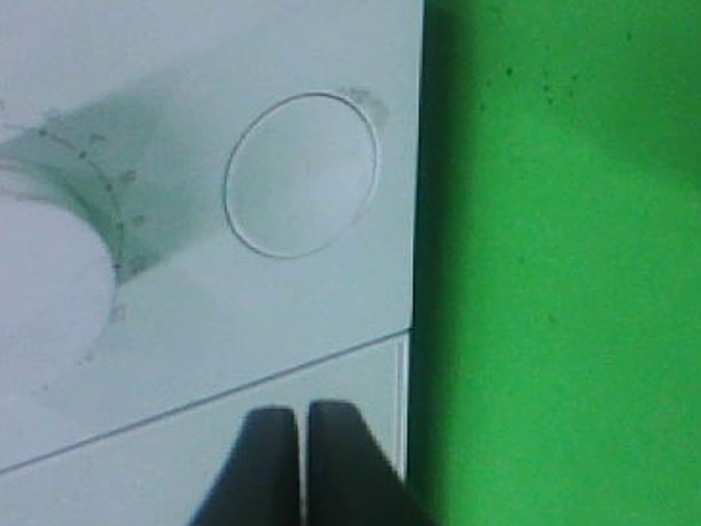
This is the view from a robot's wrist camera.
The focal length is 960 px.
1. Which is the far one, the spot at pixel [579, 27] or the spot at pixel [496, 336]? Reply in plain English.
From the camera's viewpoint, the farther of the spot at pixel [579, 27] and the spot at pixel [496, 336] is the spot at pixel [496, 336].
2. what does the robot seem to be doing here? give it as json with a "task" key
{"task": "reaching toward a white panel with a dial, maybe to operate it"}
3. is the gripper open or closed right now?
closed, or very nearly
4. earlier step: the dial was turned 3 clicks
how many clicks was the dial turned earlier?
it was turned 3 clicks.
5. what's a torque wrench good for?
it lets you tighten a bolt or nut to a specific torque.
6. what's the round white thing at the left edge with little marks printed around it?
a dial or knob
